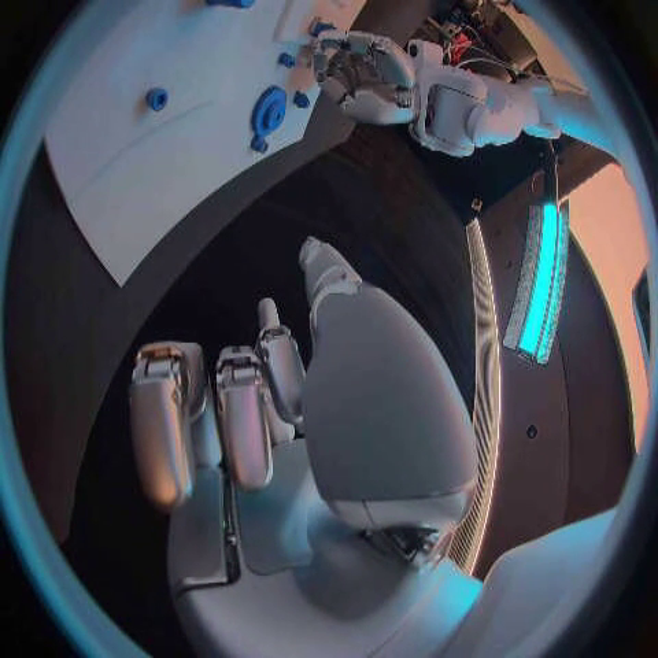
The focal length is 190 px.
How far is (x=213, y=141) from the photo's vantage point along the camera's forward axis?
14.2 cm

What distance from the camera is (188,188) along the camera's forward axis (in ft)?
0.510

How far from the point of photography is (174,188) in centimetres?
13.6

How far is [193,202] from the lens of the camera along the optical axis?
0.586 feet
